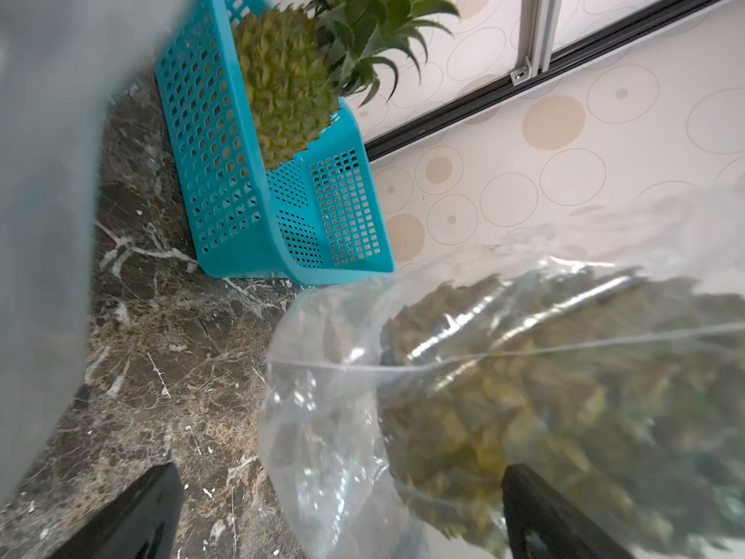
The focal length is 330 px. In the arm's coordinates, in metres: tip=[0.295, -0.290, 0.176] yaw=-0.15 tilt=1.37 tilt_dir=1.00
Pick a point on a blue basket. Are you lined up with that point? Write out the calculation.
Blue basket: at (226, 179)
Where the gripper would land if it went straight down: (18, 512)
Error right in the image ≈ 0.003 m
Error up in the image ≈ 0.199 m
Image right, in the arm's axes = (cos(yaw), sin(yaw)) = (cos(-0.15), sin(-0.15)) = (0.989, -0.149)
Image up, in the arm's axes = (-sin(yaw), cos(yaw)) = (0.149, 0.989)
Move = error right · image right + error up · image up = 0.003 · (0.989, -0.149) + 0.199 · (0.149, 0.989) = (0.033, 0.196) m
New position = tip + move = (0.295, -0.290) + (0.033, 0.196) = (0.328, -0.094) m
Distance to move = √(0.033² + 0.196²) = 0.199 m
Lined up (within 0.02 m)? 0.199 ≥ 0.02, so no
